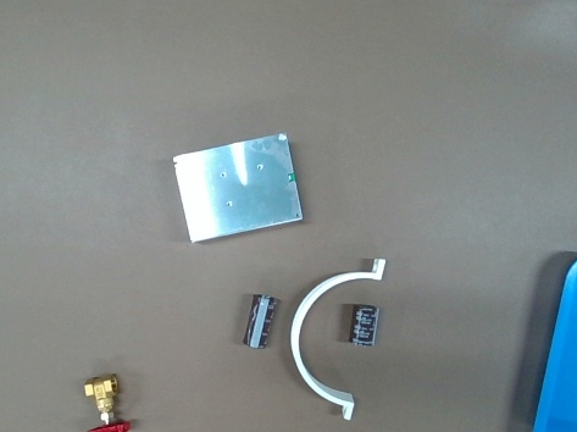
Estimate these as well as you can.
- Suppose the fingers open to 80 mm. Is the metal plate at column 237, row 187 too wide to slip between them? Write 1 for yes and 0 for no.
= 1
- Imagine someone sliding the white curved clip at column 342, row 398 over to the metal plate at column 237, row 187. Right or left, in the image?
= left
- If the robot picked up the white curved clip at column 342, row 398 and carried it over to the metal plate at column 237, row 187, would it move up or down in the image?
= up
